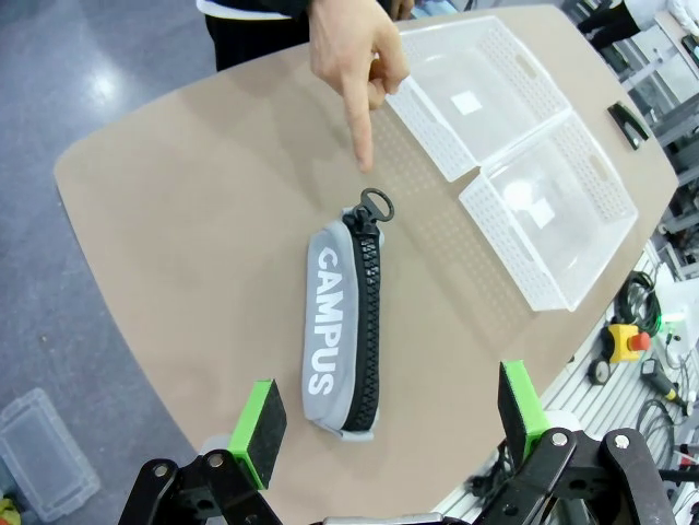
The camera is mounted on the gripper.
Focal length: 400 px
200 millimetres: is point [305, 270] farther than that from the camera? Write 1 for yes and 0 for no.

1

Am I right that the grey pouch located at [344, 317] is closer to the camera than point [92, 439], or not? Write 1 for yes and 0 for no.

1

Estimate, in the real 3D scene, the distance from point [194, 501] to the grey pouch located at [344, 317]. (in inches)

11.1 inches.

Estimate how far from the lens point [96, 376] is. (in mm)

1071 millimetres.

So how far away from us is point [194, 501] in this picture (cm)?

9.0 centimetres.

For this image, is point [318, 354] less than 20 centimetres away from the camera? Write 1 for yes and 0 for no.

0

